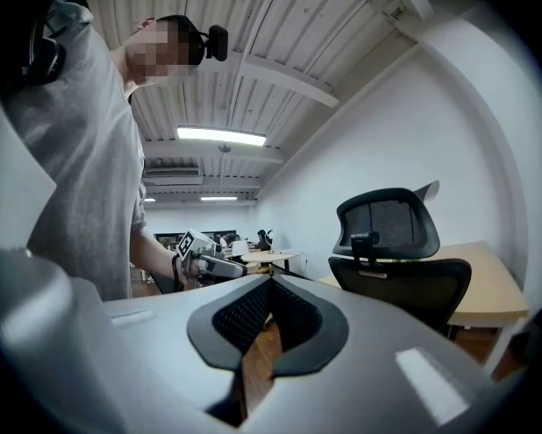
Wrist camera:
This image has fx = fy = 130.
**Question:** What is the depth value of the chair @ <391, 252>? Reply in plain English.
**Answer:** In this image, the depth of the chair @ <391, 252> is roughly 0.24 meters.

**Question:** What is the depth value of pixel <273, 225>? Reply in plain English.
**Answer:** In this image, the depth of pixel <273, 225> is roughly 3.75 meters.

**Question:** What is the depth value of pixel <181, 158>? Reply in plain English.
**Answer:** In this image, the depth of pixel <181, 158> is roughly 2.50 meters.

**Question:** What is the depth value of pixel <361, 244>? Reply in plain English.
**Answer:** In this image, the depth of pixel <361, 244> is roughly 0.29 meters.

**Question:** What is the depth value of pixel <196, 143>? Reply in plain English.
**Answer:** In this image, the depth of pixel <196, 143> is roughly 2.05 meters.

